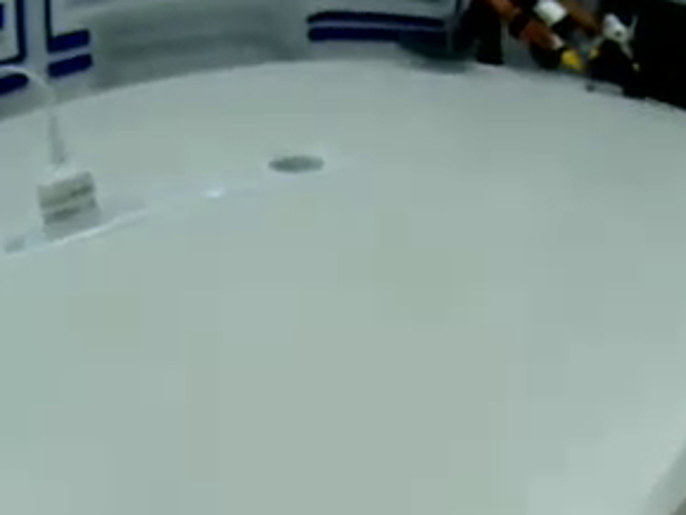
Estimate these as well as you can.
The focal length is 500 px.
- From where this photo was taken, how far away is the surface at (58, 357) in metres? Digits only.
= 0.191
- How far away does the surface at (331, 509) sit from the point where this was shot in metres? Digits only.
= 0.135
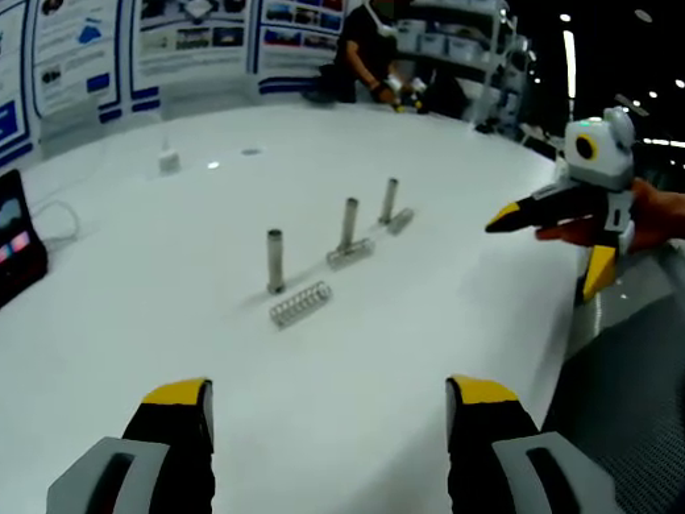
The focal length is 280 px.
- From where this photo was taken, how far away is the surface at (385, 29) in metres? Digits only.
= 1.191
- How far away does the surface at (485, 150) sit from the point where this was shot in metres? Digits only.
= 0.876
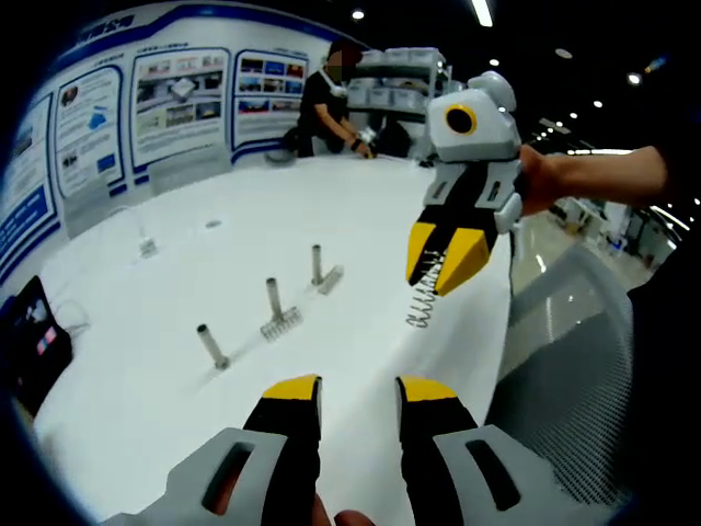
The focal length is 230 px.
- From where this photo was taken, how far away is the surface at (529, 183) in metres? Digits only.
= 0.163
- How far away does the surface at (515, 210) sit from the point where this was shot in metres? Digits only.
= 0.135
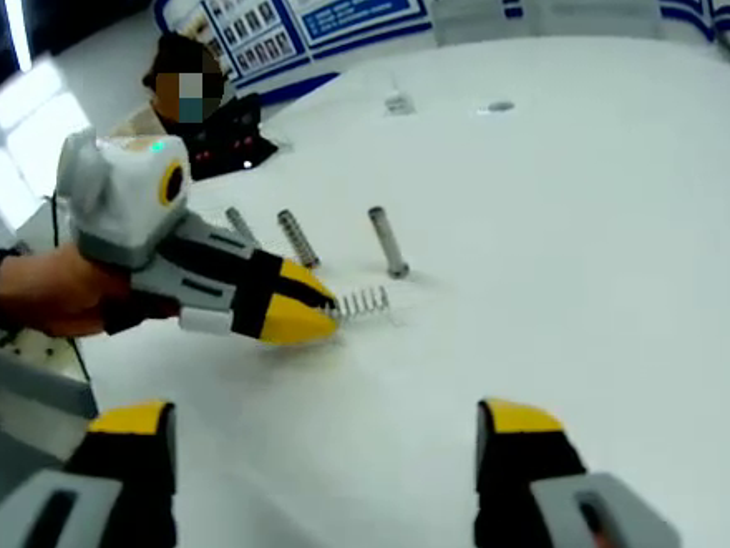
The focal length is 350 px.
- From where this photo was taken, how far away is the surface at (34, 234) in metres? Digits only.
= 2.714
- How far away does the surface at (236, 362) sit from the point where this was shot in metres? Digits only.
= 0.250
